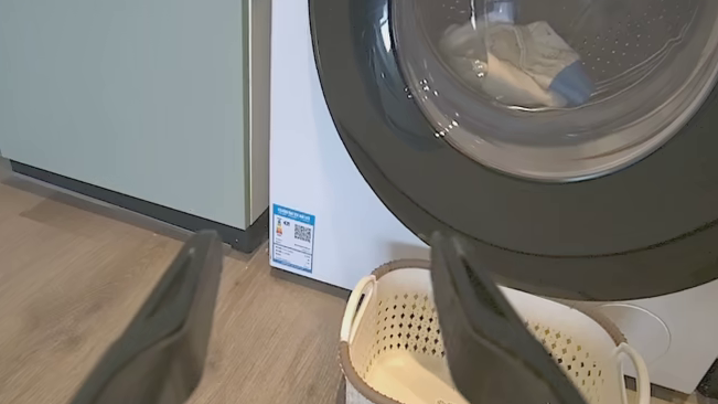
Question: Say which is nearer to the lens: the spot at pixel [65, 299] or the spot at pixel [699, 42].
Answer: spot at pixel [699, 42]

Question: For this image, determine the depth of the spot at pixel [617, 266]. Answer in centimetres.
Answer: 47.3

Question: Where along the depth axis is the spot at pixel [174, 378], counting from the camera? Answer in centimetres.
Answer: 7.9

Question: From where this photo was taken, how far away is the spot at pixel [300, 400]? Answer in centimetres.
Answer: 70.4

